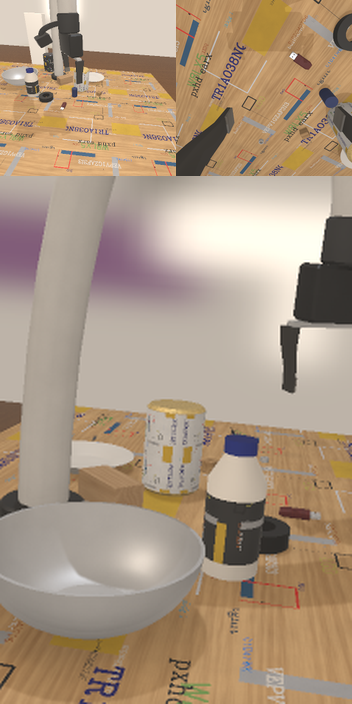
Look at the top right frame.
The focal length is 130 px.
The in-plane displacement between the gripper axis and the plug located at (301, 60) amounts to 0.042 metres right and 0.036 metres up.
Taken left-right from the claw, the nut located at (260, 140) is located 0.048 metres left.
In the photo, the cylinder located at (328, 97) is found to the right of the gripper.
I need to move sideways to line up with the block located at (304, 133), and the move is 0.064 metres right.
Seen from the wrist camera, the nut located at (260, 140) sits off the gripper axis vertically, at 0.178 metres down.
